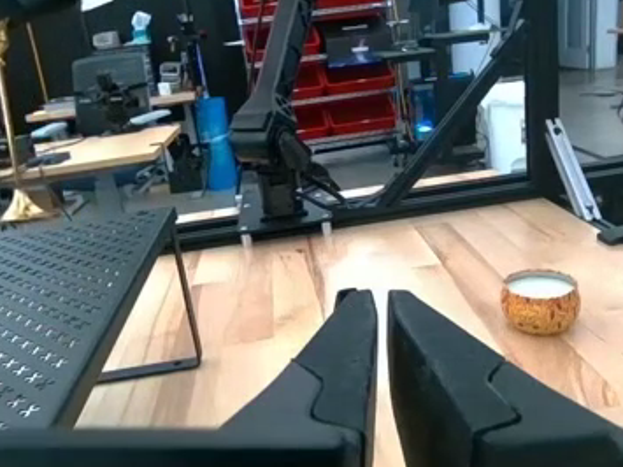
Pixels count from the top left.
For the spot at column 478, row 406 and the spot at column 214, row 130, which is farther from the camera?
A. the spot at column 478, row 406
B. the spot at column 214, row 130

B. the spot at column 214, row 130

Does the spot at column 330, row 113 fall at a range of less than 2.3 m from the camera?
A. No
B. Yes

A. No

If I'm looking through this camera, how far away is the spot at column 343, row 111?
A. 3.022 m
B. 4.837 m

B. 4.837 m

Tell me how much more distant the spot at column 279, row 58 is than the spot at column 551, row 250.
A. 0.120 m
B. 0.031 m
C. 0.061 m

A. 0.120 m

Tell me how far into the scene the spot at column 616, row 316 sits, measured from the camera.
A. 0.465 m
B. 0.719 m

A. 0.465 m

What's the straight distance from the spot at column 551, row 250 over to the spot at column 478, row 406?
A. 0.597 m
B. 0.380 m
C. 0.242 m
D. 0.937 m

A. 0.597 m

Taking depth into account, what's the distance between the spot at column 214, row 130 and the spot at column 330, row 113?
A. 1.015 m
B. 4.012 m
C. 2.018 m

A. 1.015 m

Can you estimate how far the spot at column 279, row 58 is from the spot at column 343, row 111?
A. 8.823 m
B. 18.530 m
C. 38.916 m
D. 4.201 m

D. 4.201 m

